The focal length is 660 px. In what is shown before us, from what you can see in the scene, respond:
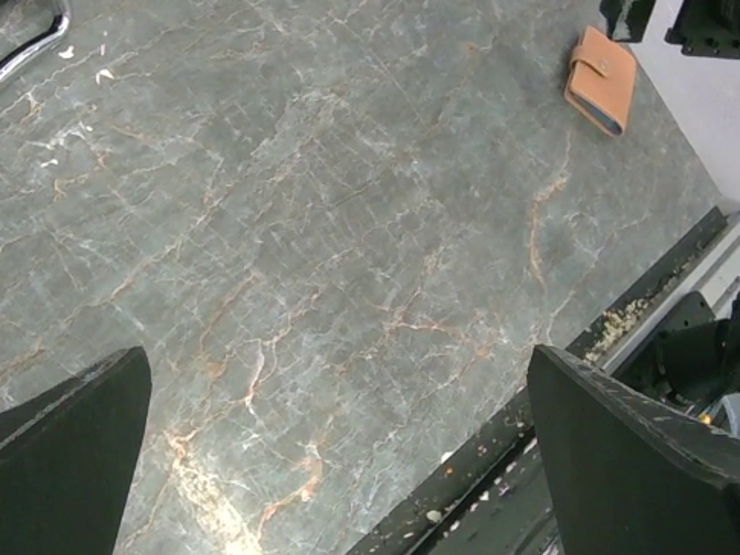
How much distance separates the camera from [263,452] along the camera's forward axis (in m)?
0.386

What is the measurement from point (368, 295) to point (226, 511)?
17.2 cm

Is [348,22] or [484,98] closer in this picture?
[348,22]

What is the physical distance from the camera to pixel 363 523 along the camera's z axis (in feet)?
1.329

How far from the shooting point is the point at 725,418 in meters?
0.628

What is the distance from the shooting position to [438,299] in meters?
0.492

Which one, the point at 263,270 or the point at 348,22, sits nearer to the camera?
the point at 263,270

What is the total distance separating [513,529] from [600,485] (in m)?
0.384

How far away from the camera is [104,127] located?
0.397 meters

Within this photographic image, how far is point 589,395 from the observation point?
11.5 cm

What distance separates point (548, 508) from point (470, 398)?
0.099 meters

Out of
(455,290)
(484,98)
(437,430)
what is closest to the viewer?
(437,430)

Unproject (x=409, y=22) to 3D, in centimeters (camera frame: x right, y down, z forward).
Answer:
(3.4, -22.2, 57.4)

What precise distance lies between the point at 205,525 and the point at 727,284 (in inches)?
23.19

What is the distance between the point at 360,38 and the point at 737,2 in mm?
266

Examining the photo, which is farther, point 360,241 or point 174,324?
point 360,241

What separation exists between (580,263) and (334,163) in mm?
248

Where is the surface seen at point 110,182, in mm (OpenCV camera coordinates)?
(-155, -57, 388)

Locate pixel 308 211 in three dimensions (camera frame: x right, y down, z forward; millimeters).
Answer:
(-43, -46, 457)

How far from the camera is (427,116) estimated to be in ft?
1.801

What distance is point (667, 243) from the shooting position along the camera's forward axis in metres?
0.674

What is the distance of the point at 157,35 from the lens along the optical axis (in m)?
0.436

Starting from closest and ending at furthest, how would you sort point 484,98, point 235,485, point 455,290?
1. point 235,485
2. point 455,290
3. point 484,98
